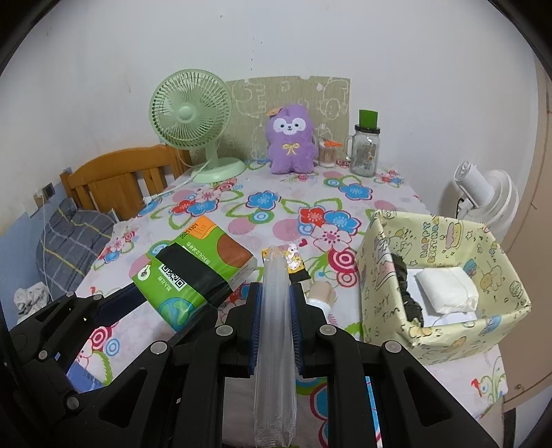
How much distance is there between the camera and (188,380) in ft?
0.168

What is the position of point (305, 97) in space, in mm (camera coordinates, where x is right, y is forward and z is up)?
(95, 552, 431)

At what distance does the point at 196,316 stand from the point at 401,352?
10.8 cm

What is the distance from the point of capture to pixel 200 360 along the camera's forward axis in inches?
2.39

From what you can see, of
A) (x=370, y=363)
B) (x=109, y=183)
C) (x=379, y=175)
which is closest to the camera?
(x=370, y=363)

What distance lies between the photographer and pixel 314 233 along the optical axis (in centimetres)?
36.0

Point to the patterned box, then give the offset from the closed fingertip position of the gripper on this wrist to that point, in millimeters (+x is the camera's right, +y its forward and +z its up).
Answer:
[445,227], offset (221, 81, 47)

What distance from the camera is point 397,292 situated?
0.139 meters

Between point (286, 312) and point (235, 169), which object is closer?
point (286, 312)

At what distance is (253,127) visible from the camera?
2.077ft

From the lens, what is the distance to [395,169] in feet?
1.940

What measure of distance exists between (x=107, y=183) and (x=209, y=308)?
103.6 centimetres

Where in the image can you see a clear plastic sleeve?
(275,310)

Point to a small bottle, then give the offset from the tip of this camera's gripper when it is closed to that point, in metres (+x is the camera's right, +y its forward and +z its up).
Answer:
[321,293], offset (0.055, 0.116, -0.032)

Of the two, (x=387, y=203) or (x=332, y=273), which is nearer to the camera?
(x=332, y=273)

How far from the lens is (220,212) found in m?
0.435

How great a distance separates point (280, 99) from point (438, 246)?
1.948ft

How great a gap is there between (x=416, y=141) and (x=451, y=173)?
22.7 cm

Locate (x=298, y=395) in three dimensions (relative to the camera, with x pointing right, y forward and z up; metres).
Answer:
(0.023, 0.164, -0.156)

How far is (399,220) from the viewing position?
8.69 inches

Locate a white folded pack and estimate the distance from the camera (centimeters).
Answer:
[445,286], 20.2 centimeters

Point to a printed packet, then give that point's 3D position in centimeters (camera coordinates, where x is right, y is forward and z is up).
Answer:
[293,264], at (2.5, 27.6, -3.7)
